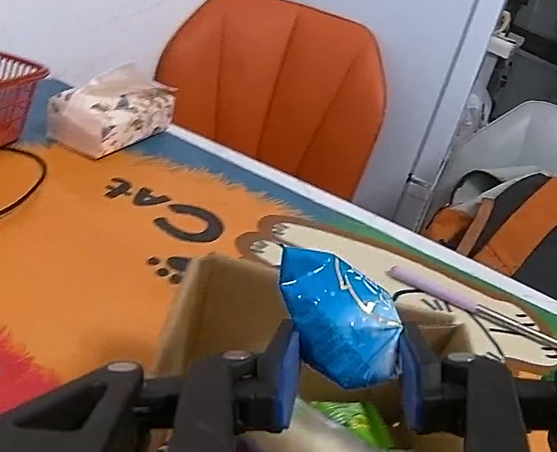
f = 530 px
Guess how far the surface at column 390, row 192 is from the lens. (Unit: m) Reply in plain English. Maybe 1.205 metres.
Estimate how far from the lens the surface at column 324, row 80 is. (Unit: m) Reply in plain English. Its depth is about 1.057 metres.
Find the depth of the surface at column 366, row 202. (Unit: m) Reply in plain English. The depth is 1.234 metres.
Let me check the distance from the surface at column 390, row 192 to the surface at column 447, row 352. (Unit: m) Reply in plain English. Somewhere around 0.950 metres.
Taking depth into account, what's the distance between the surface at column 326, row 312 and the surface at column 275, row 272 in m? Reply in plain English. That's roughly 0.139 metres.
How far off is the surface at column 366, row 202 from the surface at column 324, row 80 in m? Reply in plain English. I get 0.325 metres.
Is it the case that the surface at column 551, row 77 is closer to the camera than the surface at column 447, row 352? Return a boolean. False
